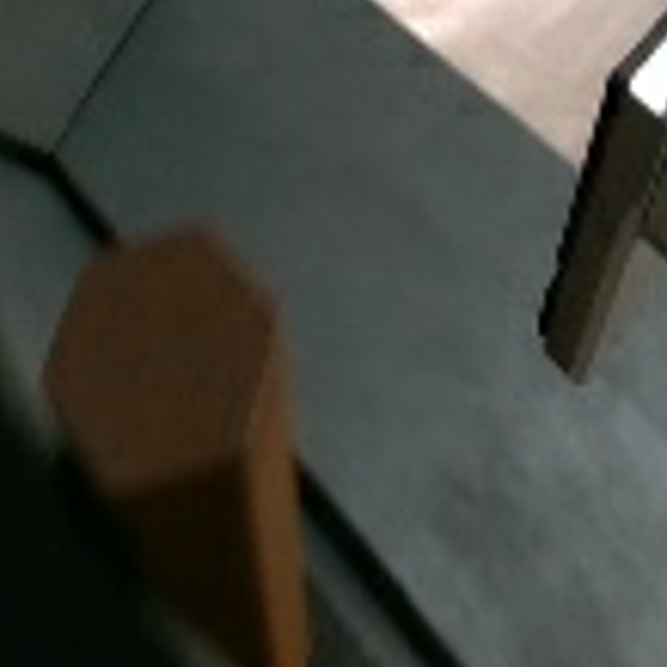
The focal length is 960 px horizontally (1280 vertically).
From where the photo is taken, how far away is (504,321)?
416 millimetres

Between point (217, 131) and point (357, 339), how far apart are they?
0.395 ft

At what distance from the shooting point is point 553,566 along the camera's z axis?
0.355 meters

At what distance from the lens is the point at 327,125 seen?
0.477 meters

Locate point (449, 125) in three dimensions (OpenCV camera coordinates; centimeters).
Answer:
(5.8, -7.9, 48.3)

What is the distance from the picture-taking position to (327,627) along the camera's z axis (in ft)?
0.715

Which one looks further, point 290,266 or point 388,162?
point 388,162

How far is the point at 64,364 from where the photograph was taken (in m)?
0.127

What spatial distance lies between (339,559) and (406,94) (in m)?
0.208

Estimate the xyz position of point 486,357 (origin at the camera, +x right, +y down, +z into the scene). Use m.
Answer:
(0.063, 0.007, 0.405)

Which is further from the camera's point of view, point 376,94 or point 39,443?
point 376,94

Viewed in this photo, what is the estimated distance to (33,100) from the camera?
1.452 ft

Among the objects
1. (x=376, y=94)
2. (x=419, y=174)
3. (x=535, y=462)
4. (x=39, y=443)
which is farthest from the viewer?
(x=376, y=94)

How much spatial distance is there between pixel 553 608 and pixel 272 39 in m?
0.276

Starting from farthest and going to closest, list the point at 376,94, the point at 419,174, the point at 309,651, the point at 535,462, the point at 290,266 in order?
1. the point at 376,94
2. the point at 419,174
3. the point at 290,266
4. the point at 535,462
5. the point at 309,651

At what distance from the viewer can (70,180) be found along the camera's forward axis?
0.449 meters

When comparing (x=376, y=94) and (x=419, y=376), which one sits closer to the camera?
(x=419, y=376)

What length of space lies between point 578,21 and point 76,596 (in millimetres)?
518

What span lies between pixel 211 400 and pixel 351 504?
24.1 cm

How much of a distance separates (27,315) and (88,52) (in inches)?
7.05

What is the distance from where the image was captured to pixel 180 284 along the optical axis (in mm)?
132

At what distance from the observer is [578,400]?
396 mm

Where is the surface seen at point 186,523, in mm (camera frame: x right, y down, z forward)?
(-20, 19, 128)
